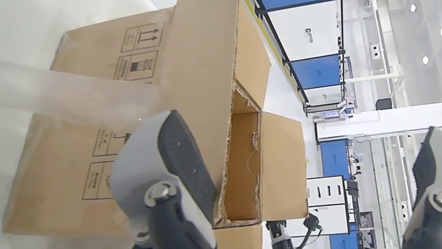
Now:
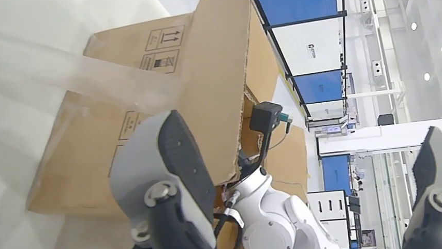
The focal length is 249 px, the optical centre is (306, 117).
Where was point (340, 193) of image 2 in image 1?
[339, 178]
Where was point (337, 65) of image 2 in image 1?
[335, 49]
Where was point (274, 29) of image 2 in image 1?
[270, 12]
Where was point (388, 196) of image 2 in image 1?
[386, 179]
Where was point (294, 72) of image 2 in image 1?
[291, 57]
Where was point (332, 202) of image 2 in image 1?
[331, 187]
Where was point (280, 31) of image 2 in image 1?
[276, 15]
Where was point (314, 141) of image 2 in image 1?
[312, 126]
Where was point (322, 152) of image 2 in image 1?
[320, 137]
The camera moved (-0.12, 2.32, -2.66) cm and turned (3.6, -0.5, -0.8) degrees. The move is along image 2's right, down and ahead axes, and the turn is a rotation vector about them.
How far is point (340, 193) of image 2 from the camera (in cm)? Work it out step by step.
Match in image 1: (339, 178)
Lens distortion: small
Corrected for the turn = (339, 178) rotated by (-3.6, 0.5, 0.8) degrees = (341, 195)
Disparity in y = 195 − 193 = 2 px, too small to triangulate
Estimated depth ≈ 316.4 cm
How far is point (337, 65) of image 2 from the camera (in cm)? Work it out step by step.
Match in image 1: (335, 49)
Lens distortion: small
Corrected for the turn = (335, 49) rotated by (-3.6, 0.5, 0.8) degrees = (338, 66)
Disparity in x = 338 − 337 = 1 px, too small to triangulate
Estimated depth ≈ 412.3 cm
